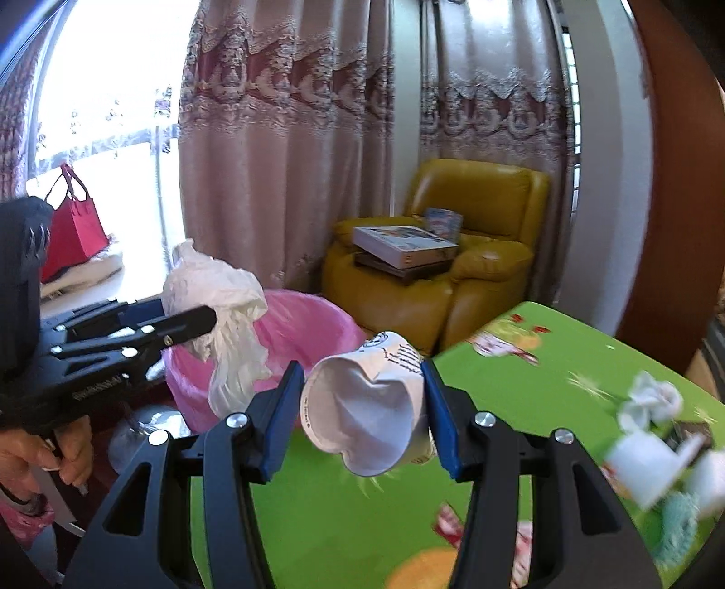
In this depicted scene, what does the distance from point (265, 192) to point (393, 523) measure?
1217 mm

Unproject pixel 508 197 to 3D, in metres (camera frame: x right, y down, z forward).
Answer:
(0.745, -0.509, 1.222)

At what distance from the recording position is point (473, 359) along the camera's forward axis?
0.32 m

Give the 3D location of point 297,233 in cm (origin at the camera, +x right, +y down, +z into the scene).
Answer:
(-32.7, -32.3, 135.0)

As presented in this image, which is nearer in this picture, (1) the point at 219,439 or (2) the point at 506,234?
(1) the point at 219,439

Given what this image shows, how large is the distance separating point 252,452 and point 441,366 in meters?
0.28

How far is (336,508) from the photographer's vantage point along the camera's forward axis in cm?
16.2

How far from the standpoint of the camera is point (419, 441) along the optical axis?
9.5cm

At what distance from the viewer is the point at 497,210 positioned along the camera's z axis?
1.27m

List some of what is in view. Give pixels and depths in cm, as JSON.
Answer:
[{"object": "green-clothed worktop", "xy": [521, 390], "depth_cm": 26.4}]

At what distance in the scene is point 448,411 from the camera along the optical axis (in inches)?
3.11

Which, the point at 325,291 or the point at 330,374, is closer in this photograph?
the point at 330,374

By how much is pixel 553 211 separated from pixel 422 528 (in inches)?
65.54

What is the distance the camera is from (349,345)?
30.3cm

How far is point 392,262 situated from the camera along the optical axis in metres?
1.04

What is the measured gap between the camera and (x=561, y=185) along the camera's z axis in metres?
1.19

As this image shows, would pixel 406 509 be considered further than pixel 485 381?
No

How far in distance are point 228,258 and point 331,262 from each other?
49.1cm
